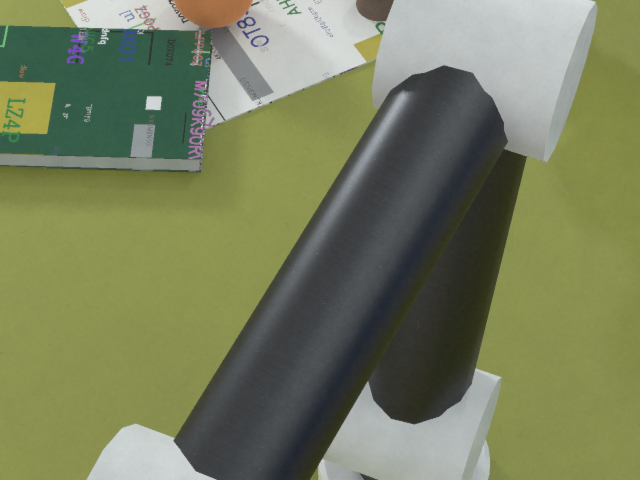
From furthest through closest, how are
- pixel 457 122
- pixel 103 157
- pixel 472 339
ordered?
pixel 103 157 → pixel 472 339 → pixel 457 122

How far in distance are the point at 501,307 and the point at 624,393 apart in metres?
0.12

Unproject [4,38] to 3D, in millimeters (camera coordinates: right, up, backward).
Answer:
(-291, 186, -1452)

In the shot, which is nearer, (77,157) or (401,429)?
(401,429)

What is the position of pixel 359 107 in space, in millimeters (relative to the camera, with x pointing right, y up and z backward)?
(36, 121, -1436)

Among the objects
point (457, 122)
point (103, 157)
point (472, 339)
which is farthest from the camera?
point (103, 157)

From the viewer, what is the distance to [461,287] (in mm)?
1011

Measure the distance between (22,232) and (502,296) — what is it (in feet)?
1.35

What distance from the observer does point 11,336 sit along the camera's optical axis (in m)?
1.29

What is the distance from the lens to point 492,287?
103.7 centimetres

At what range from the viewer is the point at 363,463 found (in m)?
1.11

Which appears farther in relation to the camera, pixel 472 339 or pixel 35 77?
pixel 35 77

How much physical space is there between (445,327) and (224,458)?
9.97 inches

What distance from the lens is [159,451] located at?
0.83 metres

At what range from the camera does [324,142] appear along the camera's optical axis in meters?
1.41

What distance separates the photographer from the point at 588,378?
4.163ft

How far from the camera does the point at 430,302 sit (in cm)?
101.9

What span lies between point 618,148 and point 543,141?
0.53 meters

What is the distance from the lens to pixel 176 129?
1.39 meters

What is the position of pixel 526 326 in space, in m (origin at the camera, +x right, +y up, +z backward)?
(0.170, -0.071, -1.298)

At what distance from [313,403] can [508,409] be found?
44.1 cm

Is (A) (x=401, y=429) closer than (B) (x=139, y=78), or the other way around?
(A) (x=401, y=429)

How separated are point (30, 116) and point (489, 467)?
0.52 m
